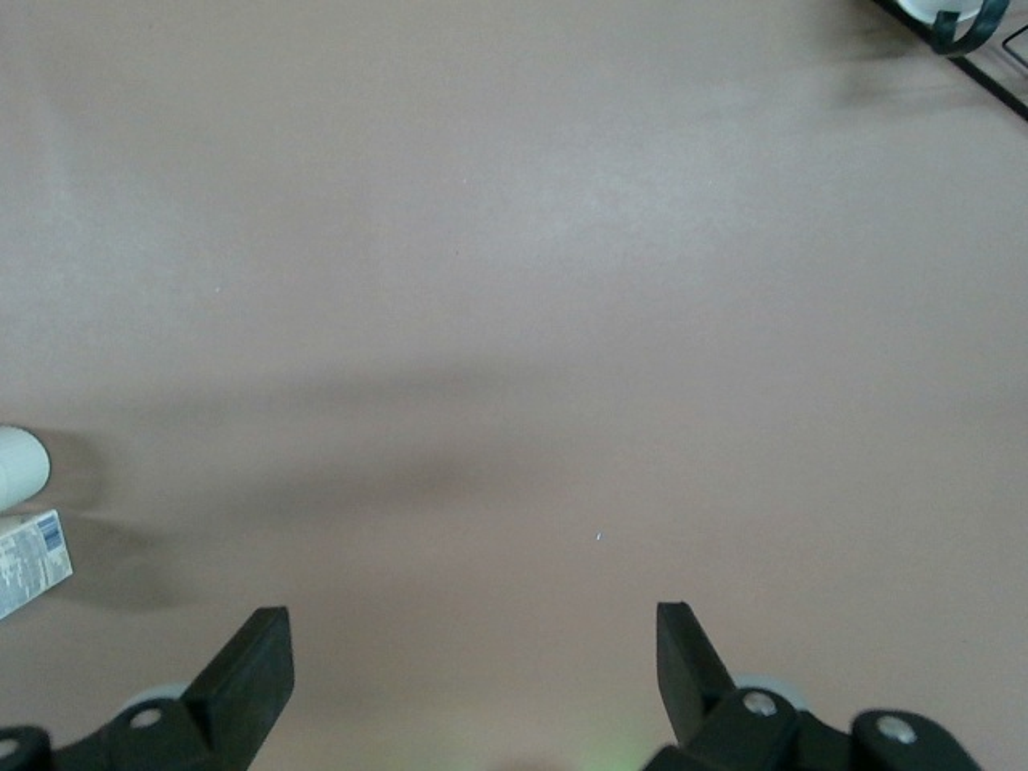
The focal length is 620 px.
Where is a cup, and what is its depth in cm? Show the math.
Pixel: (18, 463)
Opposite edges: (25, 429), (25, 501)
Size in the image = 501 - 429 = 72 px
Actual size ~ 7.0 cm
Depth = focal length * actual size / size in the image = 620 * 7.0 / 72 = 60.3 cm
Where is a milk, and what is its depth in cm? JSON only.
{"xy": [32, 561], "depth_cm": 59.2}
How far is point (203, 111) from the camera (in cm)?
55.6
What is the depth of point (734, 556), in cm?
62.5
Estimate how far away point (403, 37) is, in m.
0.542
